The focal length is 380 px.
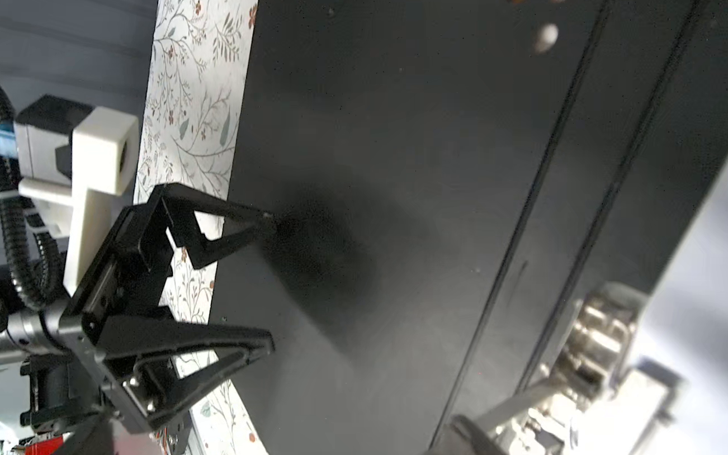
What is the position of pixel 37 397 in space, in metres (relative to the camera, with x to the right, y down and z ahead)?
(-0.333, 0.165, 0.324)

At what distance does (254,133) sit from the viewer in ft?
0.920

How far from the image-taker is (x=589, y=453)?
14.0cm

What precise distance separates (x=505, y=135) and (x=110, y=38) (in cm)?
57.8

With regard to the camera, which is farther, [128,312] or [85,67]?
[85,67]

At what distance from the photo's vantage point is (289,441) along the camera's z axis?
0.825ft

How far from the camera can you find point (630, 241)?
13.3 cm

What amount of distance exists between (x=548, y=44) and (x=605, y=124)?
0.032 meters

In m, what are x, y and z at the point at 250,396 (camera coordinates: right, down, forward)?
(-0.090, 0.125, 0.286)

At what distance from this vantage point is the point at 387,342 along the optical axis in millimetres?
194

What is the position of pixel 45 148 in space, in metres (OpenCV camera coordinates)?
(-0.141, -0.033, 0.140)

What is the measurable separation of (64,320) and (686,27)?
250 millimetres

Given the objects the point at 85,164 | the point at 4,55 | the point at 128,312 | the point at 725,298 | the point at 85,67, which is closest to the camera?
the point at 725,298

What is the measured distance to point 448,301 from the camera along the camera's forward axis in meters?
0.172

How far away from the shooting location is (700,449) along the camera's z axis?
12.4 cm

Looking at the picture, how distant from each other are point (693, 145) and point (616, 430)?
3.15 inches

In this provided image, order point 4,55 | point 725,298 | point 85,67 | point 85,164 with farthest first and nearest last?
point 85,67, point 4,55, point 85,164, point 725,298

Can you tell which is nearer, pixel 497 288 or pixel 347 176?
pixel 497 288

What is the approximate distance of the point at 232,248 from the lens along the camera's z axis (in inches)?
10.37

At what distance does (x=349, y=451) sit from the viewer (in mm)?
214

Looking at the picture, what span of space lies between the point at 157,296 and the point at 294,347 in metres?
0.095

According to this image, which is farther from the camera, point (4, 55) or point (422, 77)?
point (4, 55)

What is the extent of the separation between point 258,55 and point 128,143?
5.73 inches
